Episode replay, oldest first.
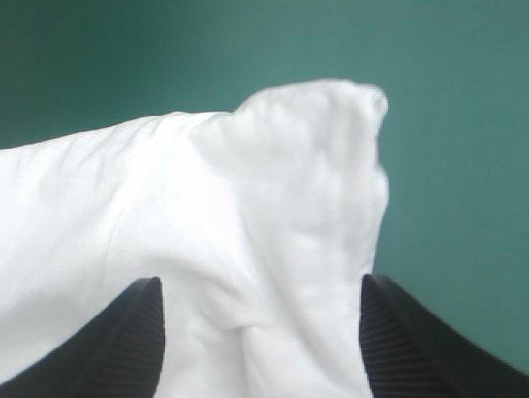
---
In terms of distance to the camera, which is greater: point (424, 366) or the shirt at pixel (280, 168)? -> the shirt at pixel (280, 168)
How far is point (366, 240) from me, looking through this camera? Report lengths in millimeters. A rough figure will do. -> 205 millimeters
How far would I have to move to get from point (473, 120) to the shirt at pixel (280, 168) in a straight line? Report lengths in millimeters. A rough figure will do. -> 91 millimeters
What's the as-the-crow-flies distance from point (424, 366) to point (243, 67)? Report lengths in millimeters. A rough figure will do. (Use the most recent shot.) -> 170 millimeters
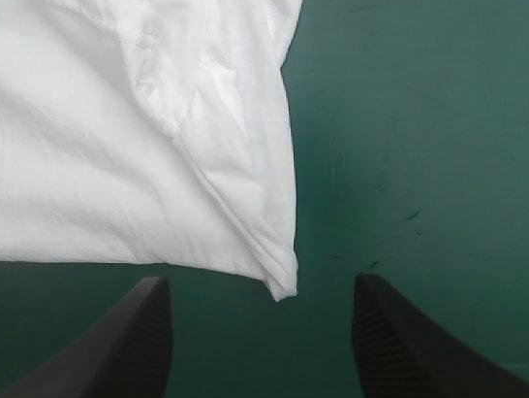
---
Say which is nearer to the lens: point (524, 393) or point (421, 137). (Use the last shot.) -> point (524, 393)
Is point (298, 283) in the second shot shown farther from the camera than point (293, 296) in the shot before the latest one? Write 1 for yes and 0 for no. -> 1
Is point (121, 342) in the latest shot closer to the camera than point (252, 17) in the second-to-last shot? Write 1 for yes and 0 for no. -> 1
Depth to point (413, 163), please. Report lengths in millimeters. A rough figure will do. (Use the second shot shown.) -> 241 millimeters
